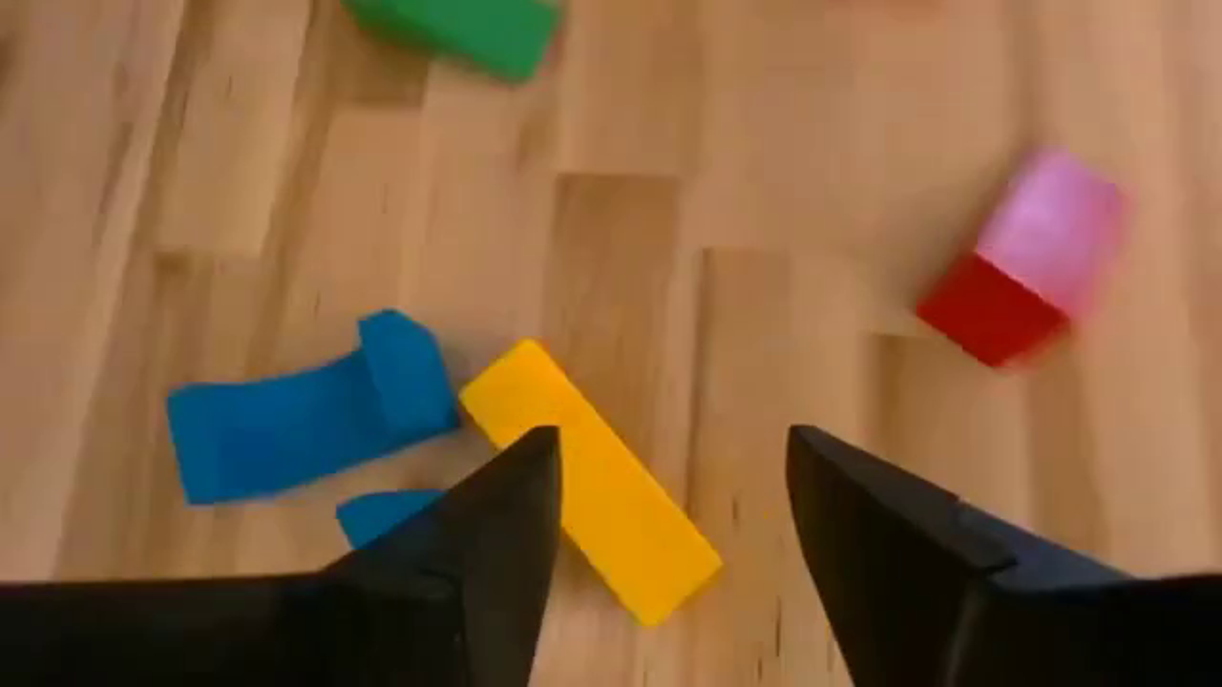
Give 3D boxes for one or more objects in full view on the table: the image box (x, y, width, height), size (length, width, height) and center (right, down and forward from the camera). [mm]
- red block: [916, 153, 209, 213], [59, 29, 25], [110, -24, 159] mm
- blue block: [168, 311, 290, 193], [64, 32, 29], [-73, 17, 164] mm

